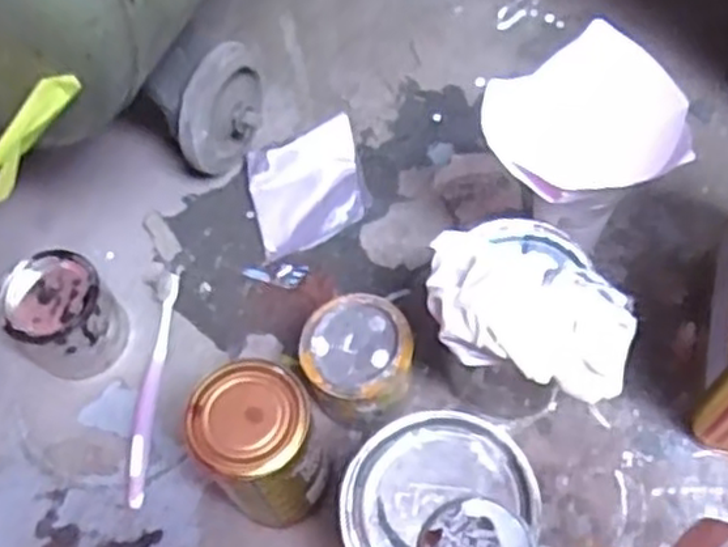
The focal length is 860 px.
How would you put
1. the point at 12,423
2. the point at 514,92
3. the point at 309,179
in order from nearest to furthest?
the point at 514,92, the point at 12,423, the point at 309,179

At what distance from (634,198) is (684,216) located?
41 millimetres

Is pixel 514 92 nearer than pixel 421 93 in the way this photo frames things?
Yes

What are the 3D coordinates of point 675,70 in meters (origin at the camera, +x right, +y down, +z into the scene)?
(0.277, -0.181, 0.761)

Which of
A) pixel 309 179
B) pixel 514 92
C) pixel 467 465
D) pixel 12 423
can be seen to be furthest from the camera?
pixel 309 179

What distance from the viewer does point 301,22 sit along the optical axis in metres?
0.816

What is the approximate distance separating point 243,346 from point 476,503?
27.5 cm

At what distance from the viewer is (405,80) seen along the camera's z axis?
775mm

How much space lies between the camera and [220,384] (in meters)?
0.506

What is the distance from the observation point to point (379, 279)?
2.262 ft

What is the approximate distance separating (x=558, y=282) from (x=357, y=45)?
1.268ft

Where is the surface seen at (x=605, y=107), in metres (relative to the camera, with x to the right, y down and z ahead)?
(0.158, -0.108, 0.560)

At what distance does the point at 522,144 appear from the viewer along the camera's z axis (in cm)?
55.5

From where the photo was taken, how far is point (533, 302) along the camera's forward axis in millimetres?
496

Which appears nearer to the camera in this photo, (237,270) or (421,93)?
(237,270)

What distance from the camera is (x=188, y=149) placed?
675 millimetres

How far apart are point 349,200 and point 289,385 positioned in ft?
0.815

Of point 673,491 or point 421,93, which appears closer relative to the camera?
point 673,491

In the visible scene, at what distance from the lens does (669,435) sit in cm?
60.3

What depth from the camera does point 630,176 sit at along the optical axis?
1.728 feet

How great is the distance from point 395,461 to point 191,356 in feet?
0.797

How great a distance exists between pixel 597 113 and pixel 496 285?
0.480ft

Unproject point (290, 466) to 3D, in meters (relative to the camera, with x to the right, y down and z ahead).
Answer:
(-0.042, 0.111, 0.494)
